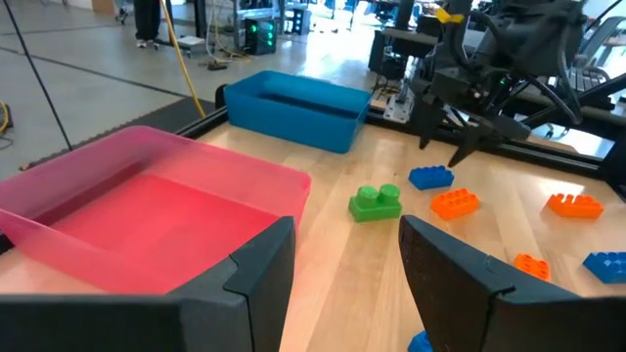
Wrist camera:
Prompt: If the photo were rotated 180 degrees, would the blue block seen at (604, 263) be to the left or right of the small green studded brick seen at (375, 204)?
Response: Left.

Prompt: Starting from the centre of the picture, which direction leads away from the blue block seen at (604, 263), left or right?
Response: Left.

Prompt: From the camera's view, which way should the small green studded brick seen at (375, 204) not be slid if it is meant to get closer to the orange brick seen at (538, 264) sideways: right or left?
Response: Left.

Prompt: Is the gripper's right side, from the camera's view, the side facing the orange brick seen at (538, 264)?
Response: Yes.

